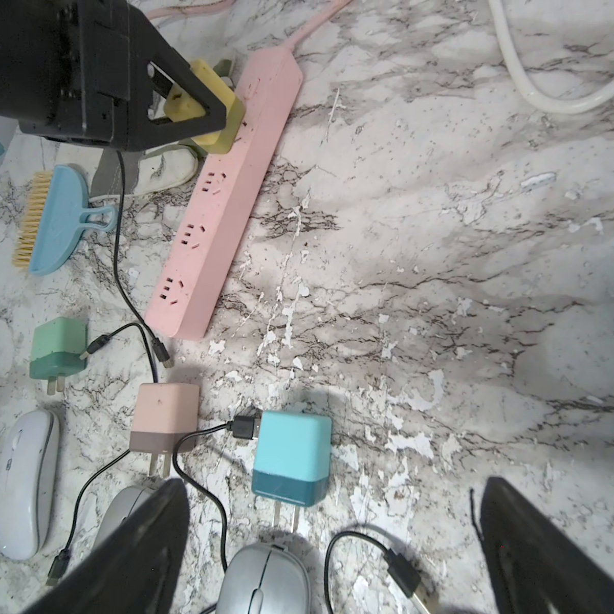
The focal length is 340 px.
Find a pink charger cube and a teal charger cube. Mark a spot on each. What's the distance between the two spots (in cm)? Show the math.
Pink charger cube: at (162, 420), depth ≈ 23.7 cm
Teal charger cube: at (292, 452), depth ≈ 19.6 cm
Difference in the image plane ≈ 9.3 cm
Depth difference = 23.7 − 19.6 = 4.1 cm
Total distance = √(difference in the image plane² + depth difference²) = √(9.3² + 4.1²) = 10.2 cm
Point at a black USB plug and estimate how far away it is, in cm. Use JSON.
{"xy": [243, 428], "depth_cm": 23.0}
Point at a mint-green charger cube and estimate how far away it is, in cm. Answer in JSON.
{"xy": [59, 348], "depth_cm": 30.2}
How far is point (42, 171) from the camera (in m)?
0.407
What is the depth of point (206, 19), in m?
0.371
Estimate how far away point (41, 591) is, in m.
0.278
